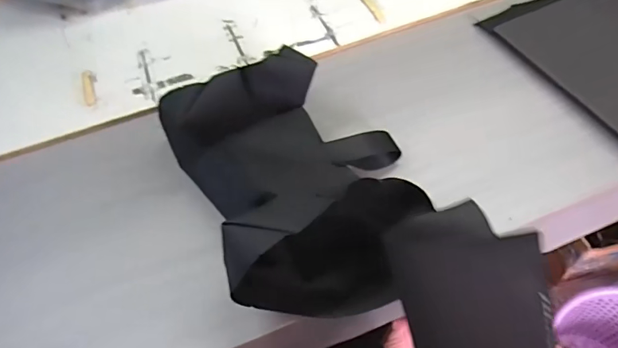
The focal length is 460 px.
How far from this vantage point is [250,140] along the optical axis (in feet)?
1.28

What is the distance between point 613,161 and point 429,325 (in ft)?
1.06

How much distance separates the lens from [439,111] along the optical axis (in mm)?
513

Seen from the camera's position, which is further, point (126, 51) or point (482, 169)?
point (126, 51)

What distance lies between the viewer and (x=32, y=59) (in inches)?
25.44

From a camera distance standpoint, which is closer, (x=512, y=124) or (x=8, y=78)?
(x=512, y=124)

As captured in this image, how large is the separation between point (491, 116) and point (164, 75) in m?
0.38

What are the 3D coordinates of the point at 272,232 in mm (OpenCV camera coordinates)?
(-24, 39, 308)

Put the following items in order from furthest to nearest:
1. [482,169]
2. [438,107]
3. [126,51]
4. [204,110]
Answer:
1. [126,51]
2. [438,107]
3. [482,169]
4. [204,110]

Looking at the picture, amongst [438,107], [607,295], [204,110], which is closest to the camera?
[204,110]

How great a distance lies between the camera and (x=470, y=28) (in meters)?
0.57

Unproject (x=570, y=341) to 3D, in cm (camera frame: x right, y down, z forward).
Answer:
(57.0, 36.5, 100.2)

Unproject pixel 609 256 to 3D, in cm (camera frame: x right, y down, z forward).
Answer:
(53.0, 14.5, 81.2)

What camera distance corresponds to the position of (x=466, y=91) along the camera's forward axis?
0.52m

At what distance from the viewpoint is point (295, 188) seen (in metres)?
0.36

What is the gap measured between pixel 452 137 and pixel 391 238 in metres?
0.28

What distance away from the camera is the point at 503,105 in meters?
0.50

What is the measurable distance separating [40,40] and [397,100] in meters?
0.53

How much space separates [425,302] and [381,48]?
0.39m

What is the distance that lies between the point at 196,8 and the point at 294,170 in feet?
1.16

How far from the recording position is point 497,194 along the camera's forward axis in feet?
1.44

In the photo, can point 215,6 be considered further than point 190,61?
Yes

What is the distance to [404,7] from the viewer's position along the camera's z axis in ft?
1.96
